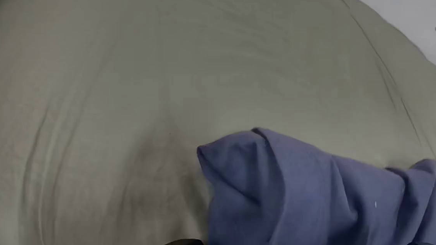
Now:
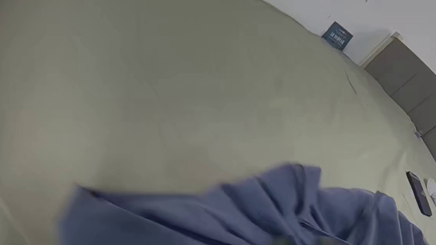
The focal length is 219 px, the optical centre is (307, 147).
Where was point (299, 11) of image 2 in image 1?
[423, 42]
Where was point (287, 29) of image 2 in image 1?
[425, 63]
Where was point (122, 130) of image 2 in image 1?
[413, 133]
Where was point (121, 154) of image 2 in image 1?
[418, 147]
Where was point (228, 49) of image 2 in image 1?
[418, 83]
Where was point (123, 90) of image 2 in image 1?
[400, 105]
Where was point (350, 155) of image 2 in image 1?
out of view
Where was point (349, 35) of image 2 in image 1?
out of view
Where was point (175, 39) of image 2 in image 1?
[397, 70]
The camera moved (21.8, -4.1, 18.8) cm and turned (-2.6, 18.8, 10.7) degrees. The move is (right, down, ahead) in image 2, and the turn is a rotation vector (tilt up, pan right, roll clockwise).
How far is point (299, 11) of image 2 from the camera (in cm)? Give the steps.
Same point in image 1: (423, 42)
Lens distortion: too large to triangulate
Depth ~ 99.6 cm
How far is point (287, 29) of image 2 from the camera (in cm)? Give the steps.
Same point in image 1: (425, 63)
Lens distortion: too large to triangulate
Depth ~ 73.0 cm
